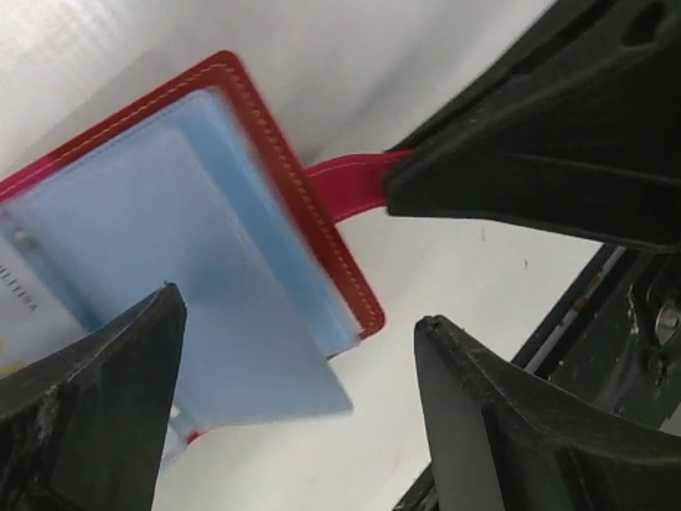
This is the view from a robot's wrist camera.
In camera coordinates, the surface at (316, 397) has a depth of 173 millimeters.
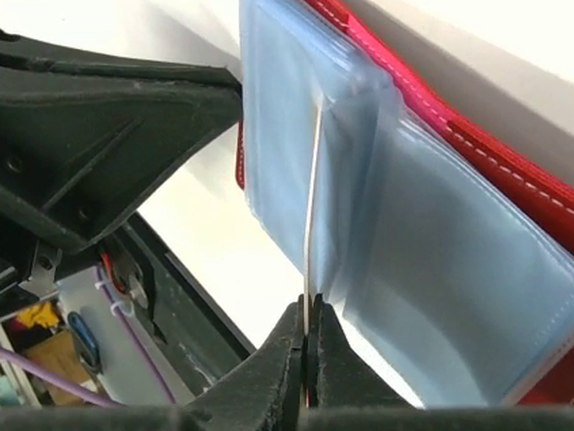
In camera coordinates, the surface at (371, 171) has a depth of 143 millimeters.
